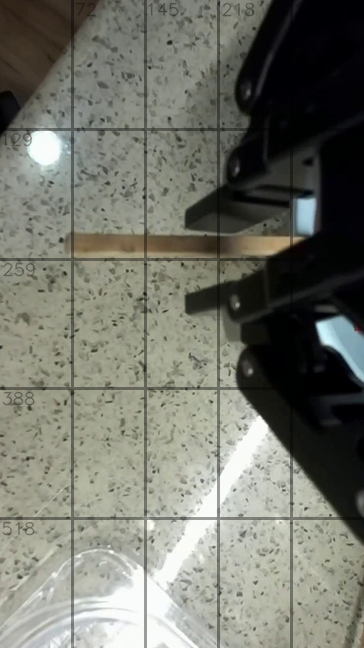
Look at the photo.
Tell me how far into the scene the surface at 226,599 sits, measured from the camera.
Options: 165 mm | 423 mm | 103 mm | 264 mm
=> 264 mm
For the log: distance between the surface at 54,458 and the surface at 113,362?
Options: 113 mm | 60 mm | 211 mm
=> 60 mm
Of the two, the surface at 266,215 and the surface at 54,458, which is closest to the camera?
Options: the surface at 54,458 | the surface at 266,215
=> the surface at 266,215
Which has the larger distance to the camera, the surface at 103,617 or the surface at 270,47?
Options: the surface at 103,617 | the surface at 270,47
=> the surface at 103,617
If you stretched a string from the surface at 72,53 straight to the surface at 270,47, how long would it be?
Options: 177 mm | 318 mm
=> 177 mm
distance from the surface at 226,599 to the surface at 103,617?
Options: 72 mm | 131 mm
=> 72 mm
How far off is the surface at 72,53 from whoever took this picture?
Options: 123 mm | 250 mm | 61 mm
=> 250 mm
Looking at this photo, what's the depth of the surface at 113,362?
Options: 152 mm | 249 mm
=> 249 mm
